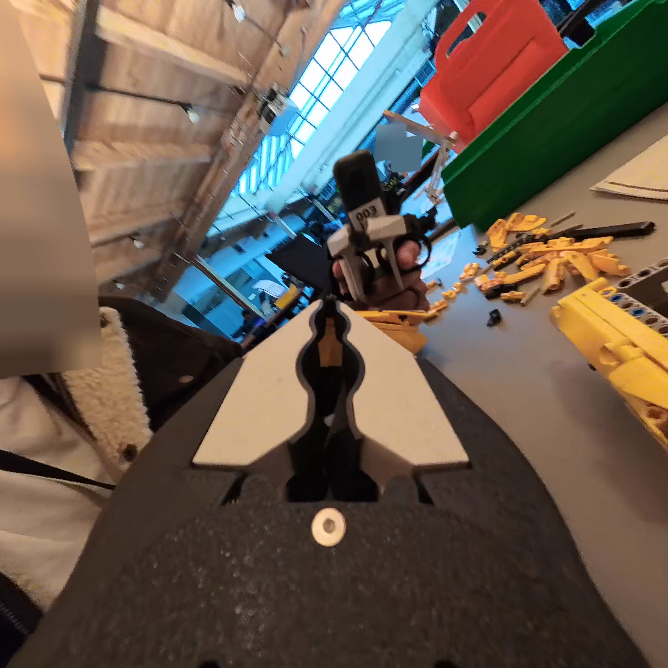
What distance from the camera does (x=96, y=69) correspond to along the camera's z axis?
2.568 m

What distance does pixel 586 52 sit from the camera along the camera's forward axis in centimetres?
44.5

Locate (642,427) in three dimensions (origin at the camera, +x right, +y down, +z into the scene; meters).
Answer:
(0.150, 0.046, 0.137)

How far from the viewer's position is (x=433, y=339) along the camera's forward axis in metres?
0.339

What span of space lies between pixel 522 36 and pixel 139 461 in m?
1.132

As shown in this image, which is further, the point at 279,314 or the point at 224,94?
the point at 224,94

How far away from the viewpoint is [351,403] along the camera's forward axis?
7.8 cm

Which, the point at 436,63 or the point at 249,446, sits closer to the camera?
the point at 249,446

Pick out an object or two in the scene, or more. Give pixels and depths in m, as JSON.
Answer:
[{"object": "red box", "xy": [488, 72], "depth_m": 0.744}, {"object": "green bin", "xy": [542, 151], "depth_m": 0.378}]

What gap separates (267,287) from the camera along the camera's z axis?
4.302 meters

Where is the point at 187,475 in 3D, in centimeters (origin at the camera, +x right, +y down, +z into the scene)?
(-3.2, 3.1, 6.2)

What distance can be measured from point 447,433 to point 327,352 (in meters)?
0.084

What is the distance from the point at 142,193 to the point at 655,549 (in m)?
5.432

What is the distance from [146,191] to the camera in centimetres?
415.2

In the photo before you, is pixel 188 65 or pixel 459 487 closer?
pixel 459 487

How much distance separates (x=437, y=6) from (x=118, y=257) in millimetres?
6973

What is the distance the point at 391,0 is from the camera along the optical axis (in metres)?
4.785

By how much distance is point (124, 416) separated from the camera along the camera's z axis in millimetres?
247
